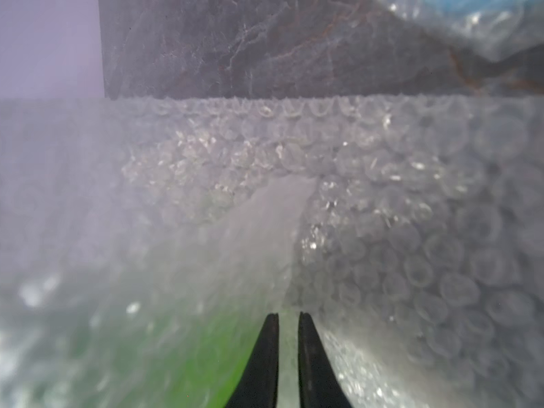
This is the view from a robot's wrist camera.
Input: Now find how far the surface at <383, 73> is from the surface at <534, 127>.
Output: Around 0.049 m.
Input: What depth would a depth sensor at the camera report for the surface at <505, 82>?
Output: Around 0.061 m.
Input: Can you tell how far the surface at <383, 73> is from the camera?
Output: Around 0.085 m.
Input: Which one is closer to the lens, the surface at <336, 365> or the surface at <534, 127>, in this image?
Output: The surface at <534, 127>.
